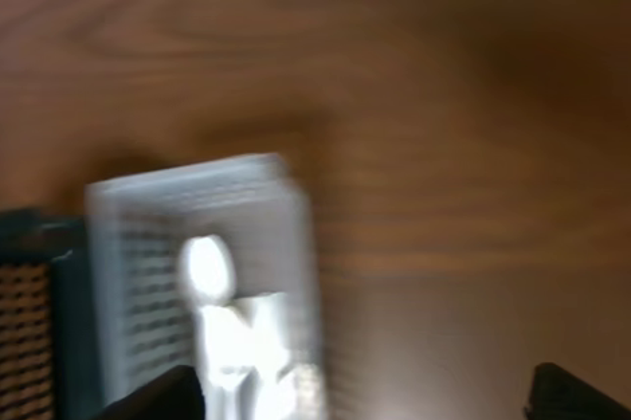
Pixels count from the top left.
With respect to the fingers, the black basket at x=30, y=393 is located on the left.
The black basket at x=30, y=393 lies ahead of the gripper tips, along the gripper axis, by 0.188 m.
